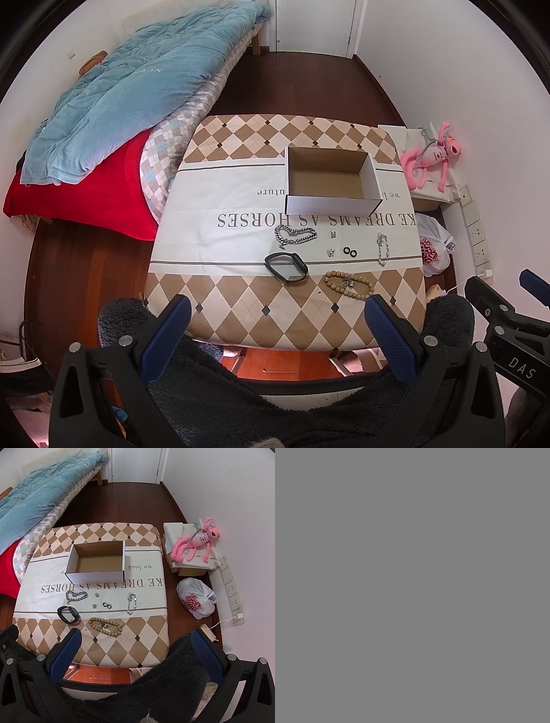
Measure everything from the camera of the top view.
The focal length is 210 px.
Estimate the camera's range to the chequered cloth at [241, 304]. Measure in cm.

Roughly 35.0 cm

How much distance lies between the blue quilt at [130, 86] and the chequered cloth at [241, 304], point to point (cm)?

Roughly 64.4 cm

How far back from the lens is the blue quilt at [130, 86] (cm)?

Roughly 38.0 cm

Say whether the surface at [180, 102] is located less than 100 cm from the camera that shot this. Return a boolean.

True

